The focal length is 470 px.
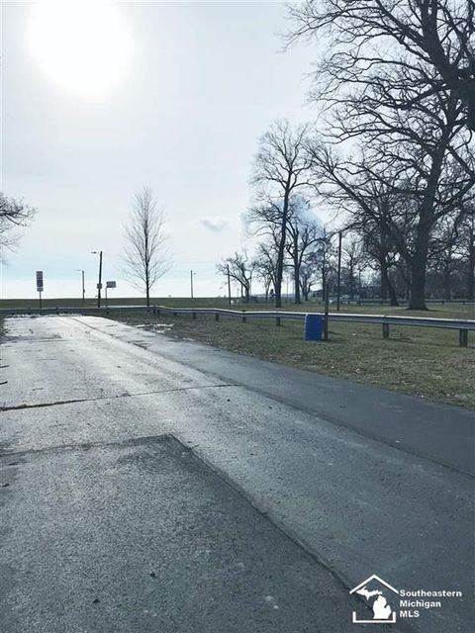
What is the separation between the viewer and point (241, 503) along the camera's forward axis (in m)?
3.50

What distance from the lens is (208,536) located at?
9.91 ft

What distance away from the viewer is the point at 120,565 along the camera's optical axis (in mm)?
2717

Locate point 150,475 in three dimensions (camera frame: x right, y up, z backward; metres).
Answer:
(-0.76, -1.39, -4.08)

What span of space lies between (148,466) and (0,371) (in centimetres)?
684

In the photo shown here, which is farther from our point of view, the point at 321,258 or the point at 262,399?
the point at 321,258

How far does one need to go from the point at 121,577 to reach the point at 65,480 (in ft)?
5.34

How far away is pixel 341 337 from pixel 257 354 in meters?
5.04

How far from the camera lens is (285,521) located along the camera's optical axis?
10.5 feet

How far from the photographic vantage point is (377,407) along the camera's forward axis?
21.0 feet

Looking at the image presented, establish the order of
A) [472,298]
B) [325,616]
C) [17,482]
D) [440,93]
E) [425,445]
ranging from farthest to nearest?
[472,298] → [440,93] → [425,445] → [17,482] → [325,616]

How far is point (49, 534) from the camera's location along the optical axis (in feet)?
10.1

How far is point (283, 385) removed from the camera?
8086mm

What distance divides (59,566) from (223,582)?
0.97 meters

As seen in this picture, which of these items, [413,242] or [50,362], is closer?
[50,362]

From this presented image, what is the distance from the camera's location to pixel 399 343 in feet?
47.0

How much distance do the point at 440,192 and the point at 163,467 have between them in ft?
44.5

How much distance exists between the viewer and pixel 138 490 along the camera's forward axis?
3.78m

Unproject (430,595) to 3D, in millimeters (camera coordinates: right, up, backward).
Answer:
(1016, -1469, -2459)

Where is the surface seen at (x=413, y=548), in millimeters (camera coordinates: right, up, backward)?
(1082, -1430, -2885)

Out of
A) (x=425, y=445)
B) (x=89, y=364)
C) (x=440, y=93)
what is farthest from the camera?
(x=440, y=93)

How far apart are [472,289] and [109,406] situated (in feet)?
248

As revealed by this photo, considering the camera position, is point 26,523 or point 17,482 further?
point 17,482
